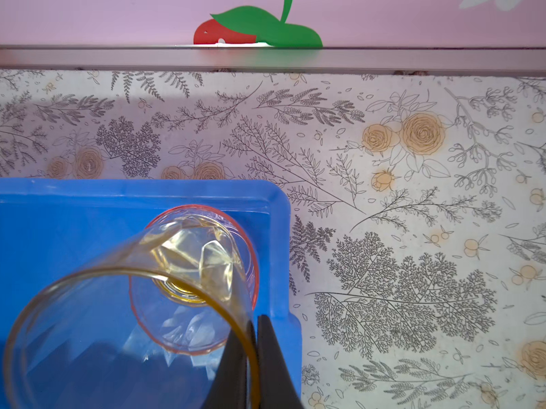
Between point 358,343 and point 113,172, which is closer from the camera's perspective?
point 358,343

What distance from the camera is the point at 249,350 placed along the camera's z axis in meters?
0.07

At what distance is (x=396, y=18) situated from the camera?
224 mm

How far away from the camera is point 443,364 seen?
0.729 ft

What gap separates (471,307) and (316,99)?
229mm

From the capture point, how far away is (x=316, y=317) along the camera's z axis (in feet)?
0.75

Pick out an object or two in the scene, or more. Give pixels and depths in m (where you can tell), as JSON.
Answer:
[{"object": "rail", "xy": [248, 56], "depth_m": 0.259}, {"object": "amber glass", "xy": [141, 301]}]

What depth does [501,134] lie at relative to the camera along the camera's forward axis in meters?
0.23

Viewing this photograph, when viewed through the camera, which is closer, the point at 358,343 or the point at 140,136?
the point at 358,343

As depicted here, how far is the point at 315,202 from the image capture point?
23.5 cm

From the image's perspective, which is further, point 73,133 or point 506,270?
point 73,133

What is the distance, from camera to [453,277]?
226 mm

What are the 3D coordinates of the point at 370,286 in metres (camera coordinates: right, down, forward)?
(0.090, 0.072, 0.228)

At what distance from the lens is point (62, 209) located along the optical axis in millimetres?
241

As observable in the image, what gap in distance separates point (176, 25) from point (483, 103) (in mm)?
318

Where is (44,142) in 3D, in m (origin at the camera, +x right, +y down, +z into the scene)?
(-0.278, -0.071, 0.254)

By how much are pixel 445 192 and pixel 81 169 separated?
0.39 meters

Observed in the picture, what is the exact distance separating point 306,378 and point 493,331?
0.17 m
